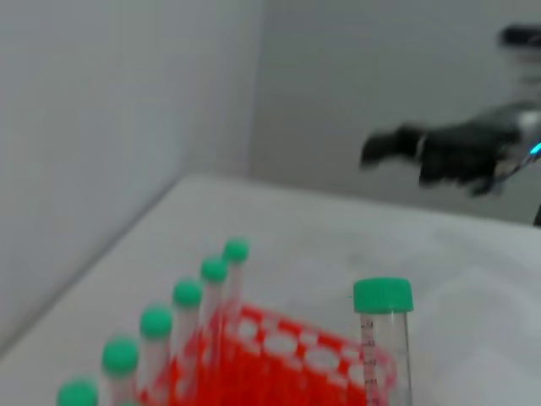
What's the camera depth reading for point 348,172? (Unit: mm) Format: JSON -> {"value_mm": 1065}
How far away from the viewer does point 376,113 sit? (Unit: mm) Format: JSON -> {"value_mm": 1009}
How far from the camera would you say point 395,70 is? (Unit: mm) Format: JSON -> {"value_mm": 970}
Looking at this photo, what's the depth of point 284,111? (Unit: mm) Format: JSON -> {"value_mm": 1045}
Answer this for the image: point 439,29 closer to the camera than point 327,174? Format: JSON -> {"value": true}
